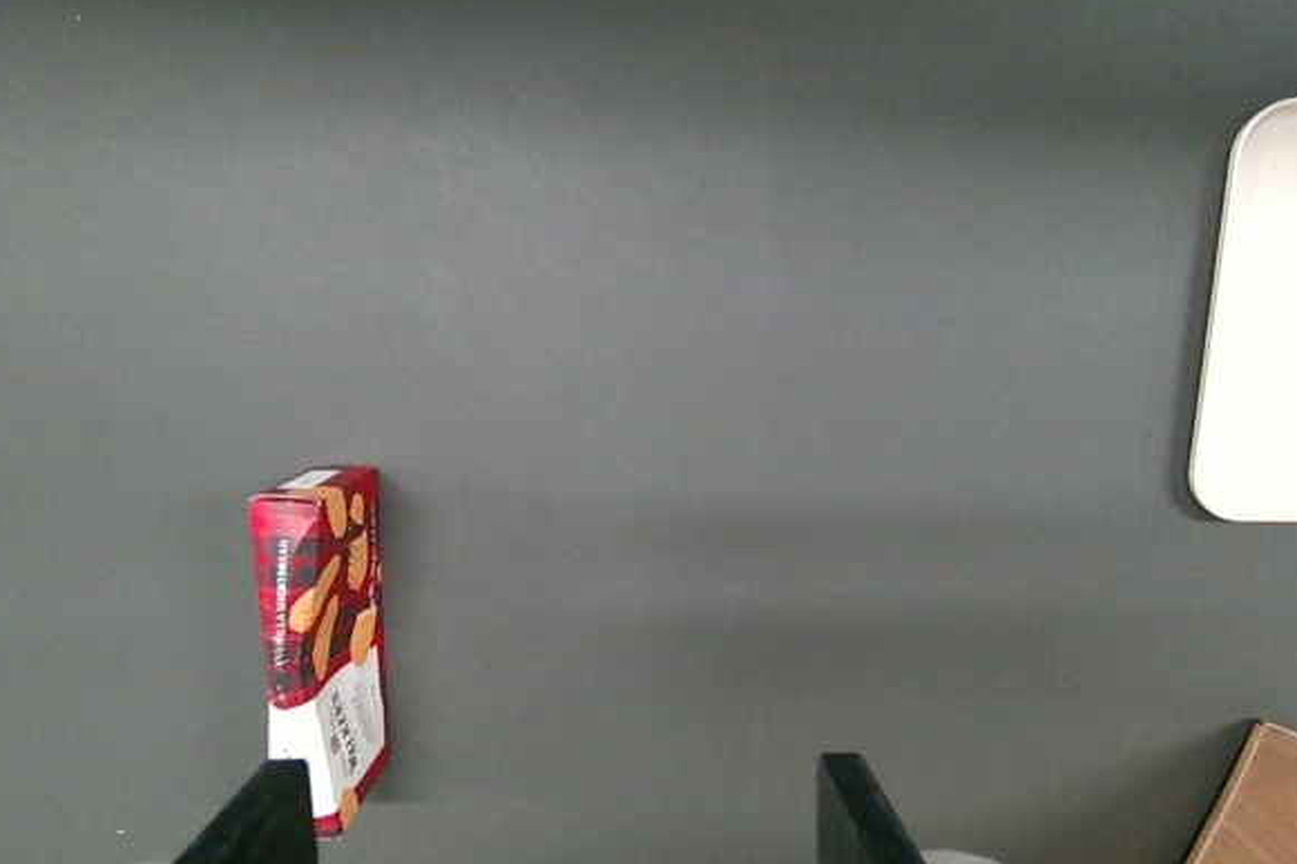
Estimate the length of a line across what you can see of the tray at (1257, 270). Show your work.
Real span ≈ 25.0 cm
Edges: (1257, 114), (1257, 523)
Span in the image = 523 - 114 = 409 px
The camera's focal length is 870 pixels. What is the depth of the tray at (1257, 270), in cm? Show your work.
Distance from the camera = focal length · real span / span in the image = 870 · 25.0 / 409 = 53.2 cm
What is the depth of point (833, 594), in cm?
55.9
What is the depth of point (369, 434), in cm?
53.8
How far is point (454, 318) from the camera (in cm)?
52.7
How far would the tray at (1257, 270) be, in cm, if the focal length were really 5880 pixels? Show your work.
Distance from the camera = focal length · real span / span in the image = 5880 · 25.0 / 409 = 359.4 cm
